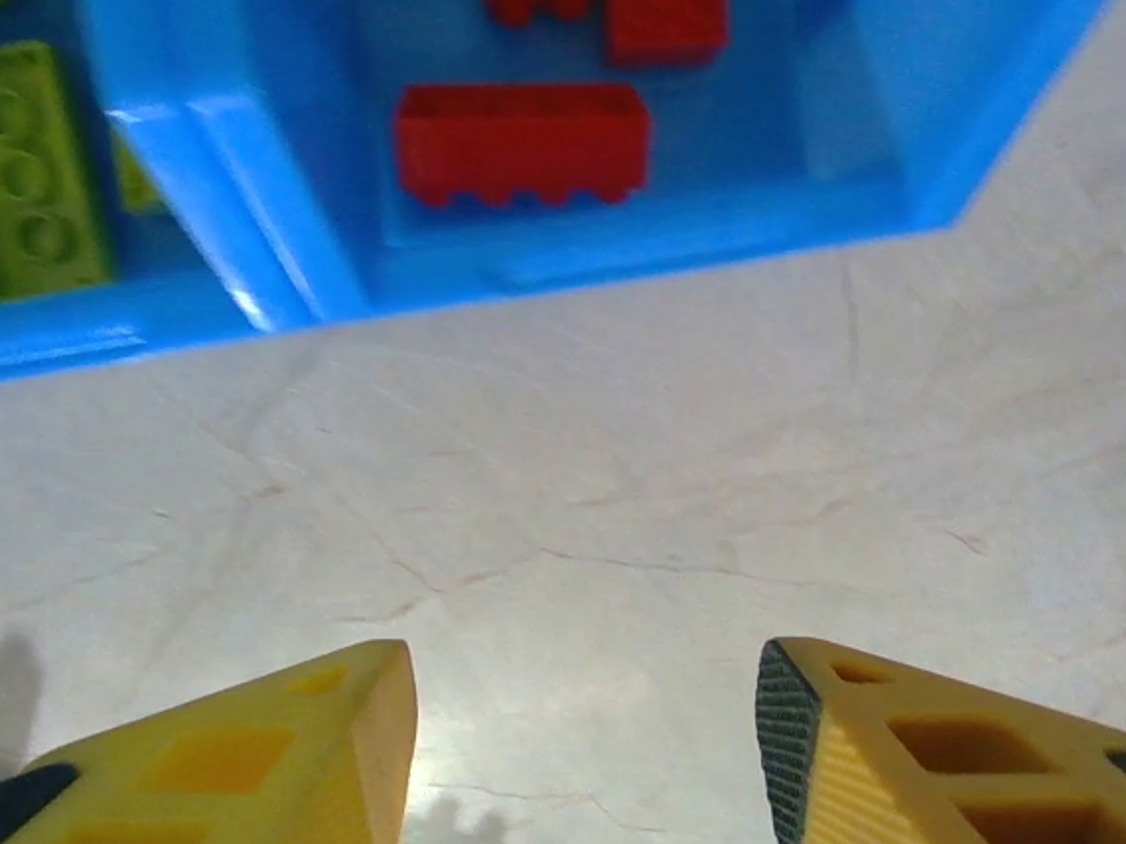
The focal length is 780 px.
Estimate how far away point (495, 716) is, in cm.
24.8
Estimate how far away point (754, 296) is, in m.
0.24
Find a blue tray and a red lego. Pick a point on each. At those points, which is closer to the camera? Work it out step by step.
Blue tray: at (259, 42), depth ≈ 12.1 cm
Red lego: at (492, 140), depth ≈ 19.4 cm
Comparison: 12.1 < 19.4
Closer to the camera: blue tray
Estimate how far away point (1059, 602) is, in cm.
26.0
